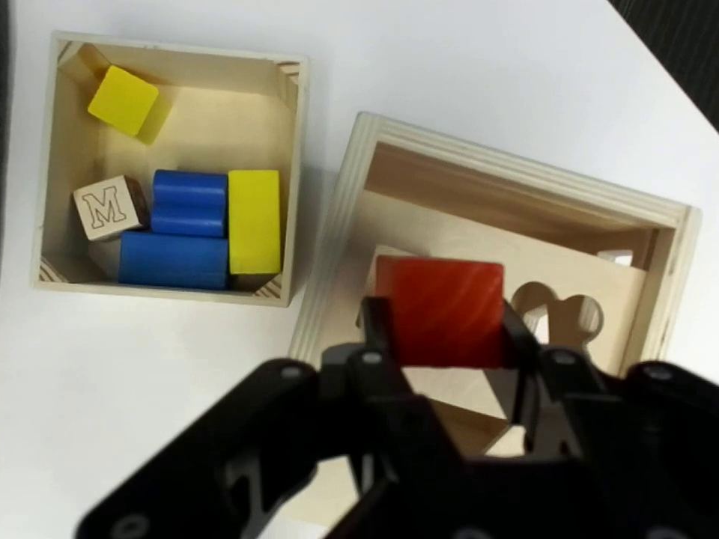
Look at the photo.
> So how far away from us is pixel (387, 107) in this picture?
35.1 centimetres.
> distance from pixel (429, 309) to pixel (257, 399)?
6.1 centimetres.
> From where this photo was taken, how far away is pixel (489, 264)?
15.5 centimetres.
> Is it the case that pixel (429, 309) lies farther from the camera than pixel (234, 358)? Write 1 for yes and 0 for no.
0
